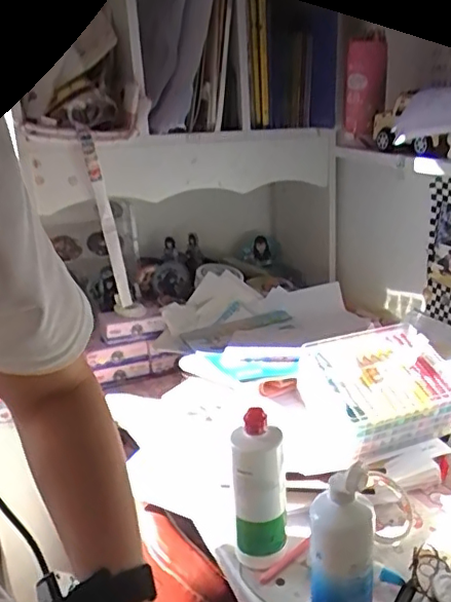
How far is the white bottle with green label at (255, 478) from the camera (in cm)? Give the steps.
Endpoints: (254, 406), (263, 568)
Actual size ≈ 17.3 cm
Size in the image = √((263 - 254)² + (568 - 406)²) = 162 px
Focal length ≈ 580 px
Distance = focal length × actual size / size in the image = 580 × 17.3 / 162 = 61.9 cm
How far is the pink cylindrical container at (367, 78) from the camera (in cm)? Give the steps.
Endpoints: (368, 33), (362, 138)
Actual size ≈ 17.1 cm
Size in the image = √((368 - 362)² + (138 - 33)²) = 105 px
Distance = focal length × actual size / size in the image = 580 × 17.1 / 105 = 94.5 cm
